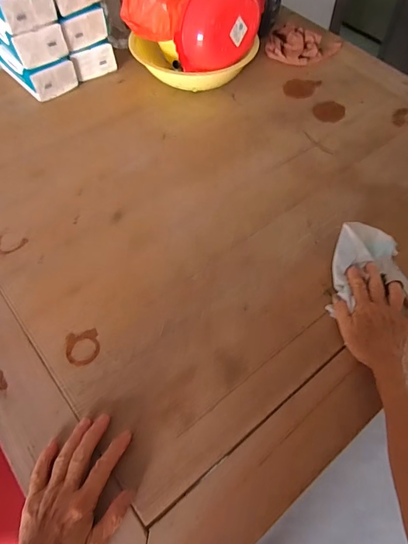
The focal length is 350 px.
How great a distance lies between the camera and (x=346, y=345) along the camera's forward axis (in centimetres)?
44.0

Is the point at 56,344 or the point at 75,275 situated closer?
the point at 56,344

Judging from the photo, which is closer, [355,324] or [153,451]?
[153,451]

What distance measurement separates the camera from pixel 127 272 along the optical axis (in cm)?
51.9

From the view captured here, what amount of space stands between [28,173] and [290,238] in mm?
451

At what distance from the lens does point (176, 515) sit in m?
0.35

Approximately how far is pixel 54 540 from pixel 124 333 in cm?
22.5

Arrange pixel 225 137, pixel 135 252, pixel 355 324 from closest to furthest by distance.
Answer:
pixel 355 324
pixel 135 252
pixel 225 137

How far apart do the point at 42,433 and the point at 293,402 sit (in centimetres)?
29.4

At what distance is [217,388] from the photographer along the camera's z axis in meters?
0.42

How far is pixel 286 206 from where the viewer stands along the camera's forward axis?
22.88 inches

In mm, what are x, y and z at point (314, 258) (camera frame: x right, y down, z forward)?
(169, -15, 525)

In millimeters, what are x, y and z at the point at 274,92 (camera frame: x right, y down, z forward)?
(149, -360, 751)

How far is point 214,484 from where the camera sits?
36.6 cm

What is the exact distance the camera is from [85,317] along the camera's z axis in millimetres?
481

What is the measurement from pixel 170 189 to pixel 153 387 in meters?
0.33

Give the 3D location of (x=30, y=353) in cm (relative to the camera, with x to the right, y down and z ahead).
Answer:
(-21.9, 10.9, 45.5)

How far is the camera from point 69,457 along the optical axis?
36.9 cm

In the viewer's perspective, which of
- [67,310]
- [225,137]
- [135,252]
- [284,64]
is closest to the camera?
[67,310]

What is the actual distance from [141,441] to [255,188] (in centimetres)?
42.2

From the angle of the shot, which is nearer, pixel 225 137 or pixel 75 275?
pixel 75 275

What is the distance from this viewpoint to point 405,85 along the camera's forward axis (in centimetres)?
76.7

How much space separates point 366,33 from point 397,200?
2161mm
